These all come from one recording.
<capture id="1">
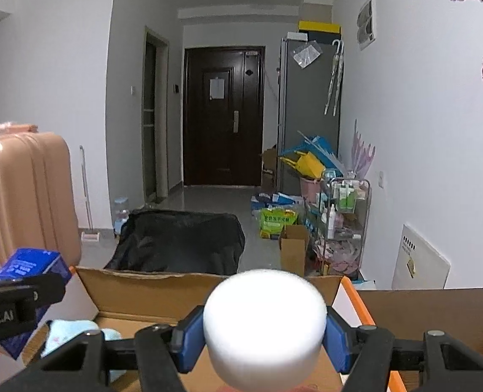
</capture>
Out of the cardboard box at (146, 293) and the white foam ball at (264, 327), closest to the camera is the white foam ball.
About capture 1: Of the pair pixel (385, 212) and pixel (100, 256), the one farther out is pixel (100, 256).
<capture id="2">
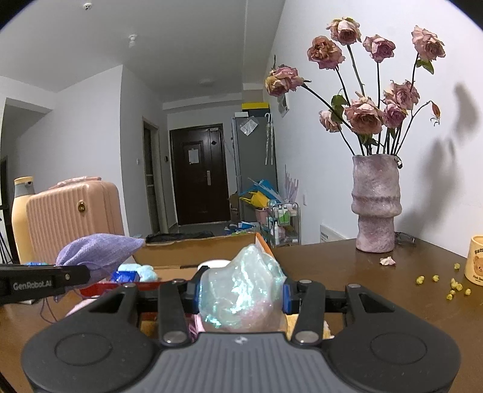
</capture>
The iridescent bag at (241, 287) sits 0.11 metres from the camera.
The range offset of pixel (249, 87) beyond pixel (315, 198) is 1.80 metres.
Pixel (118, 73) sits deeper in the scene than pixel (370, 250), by 1.75 metres.
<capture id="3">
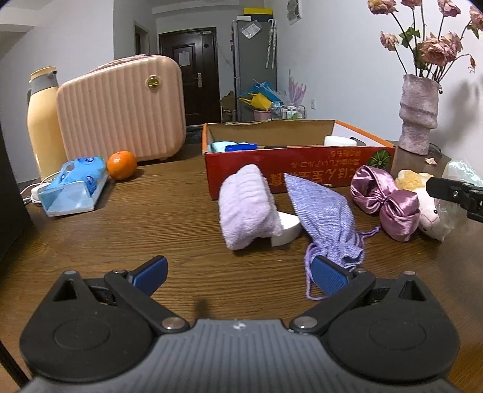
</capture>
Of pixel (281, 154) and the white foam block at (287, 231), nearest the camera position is the white foam block at (287, 231).
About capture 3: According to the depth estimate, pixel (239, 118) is 2.99 metres from the camera.
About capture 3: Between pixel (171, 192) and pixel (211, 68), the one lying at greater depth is pixel (211, 68).
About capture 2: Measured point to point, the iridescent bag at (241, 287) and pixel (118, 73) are 3.37 metres apart.
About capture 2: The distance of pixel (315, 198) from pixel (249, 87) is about 2.80 metres.
